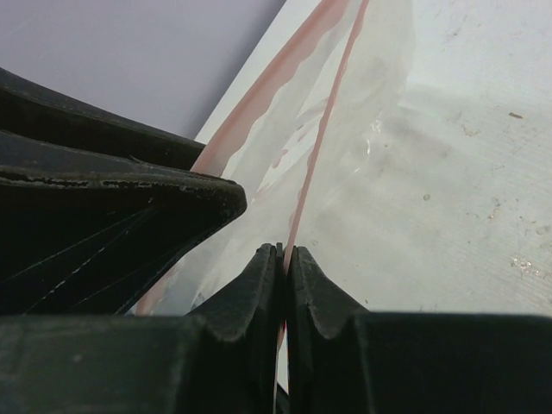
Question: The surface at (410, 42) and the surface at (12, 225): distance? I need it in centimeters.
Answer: Estimated: 44.6 cm.

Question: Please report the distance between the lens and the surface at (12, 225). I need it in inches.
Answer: The camera is 3.5 in from the surface at (12, 225).

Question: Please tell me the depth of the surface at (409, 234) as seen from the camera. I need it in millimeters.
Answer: Close to 358 mm.

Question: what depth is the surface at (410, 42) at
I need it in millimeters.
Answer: Roughly 426 mm from the viewpoint.

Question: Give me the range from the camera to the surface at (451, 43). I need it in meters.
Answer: It's roughly 0.399 m from the lens.

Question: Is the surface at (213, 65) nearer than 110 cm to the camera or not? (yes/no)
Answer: Yes.

